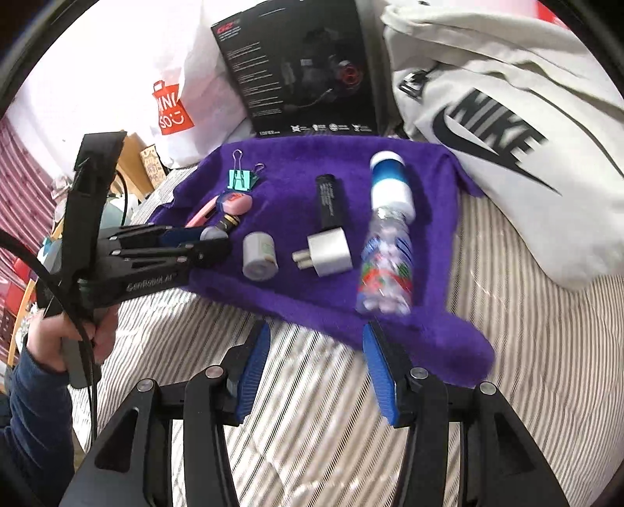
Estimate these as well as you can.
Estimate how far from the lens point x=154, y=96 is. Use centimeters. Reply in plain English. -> 25.4 centimetres from the camera.
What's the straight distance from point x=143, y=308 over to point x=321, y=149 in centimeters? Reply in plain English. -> They're about 29.4 centimetres apart.
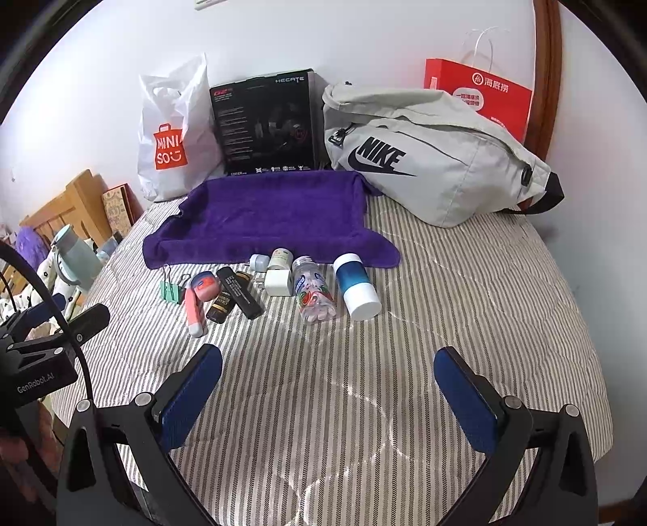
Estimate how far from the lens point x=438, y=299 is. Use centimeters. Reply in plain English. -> 28.5 centimetres from the camera.
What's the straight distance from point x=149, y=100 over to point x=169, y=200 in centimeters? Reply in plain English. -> They're about 26.3 centimetres apart.
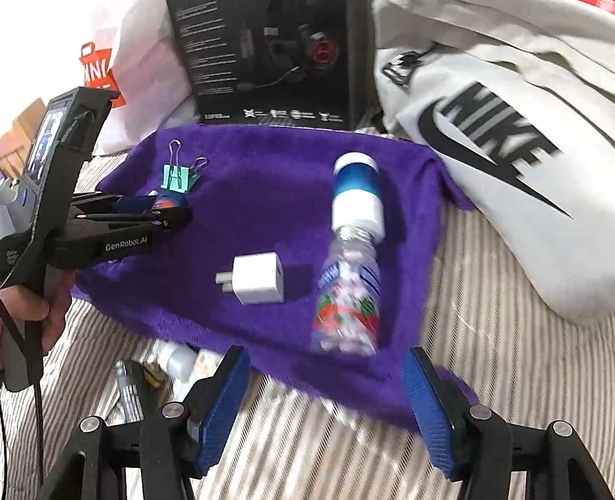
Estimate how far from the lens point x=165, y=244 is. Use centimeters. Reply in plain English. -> 24.8 centimetres from the camera.
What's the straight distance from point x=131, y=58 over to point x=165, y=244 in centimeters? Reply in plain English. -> They're about 23.7 centimetres apart.
